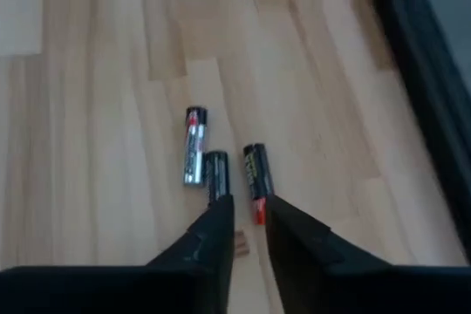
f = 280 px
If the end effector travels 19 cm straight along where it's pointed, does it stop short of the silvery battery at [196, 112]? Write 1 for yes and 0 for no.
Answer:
0
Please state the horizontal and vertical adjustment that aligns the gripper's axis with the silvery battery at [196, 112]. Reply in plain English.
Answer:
Shift 2.5 cm to the left and 2.1 cm up.
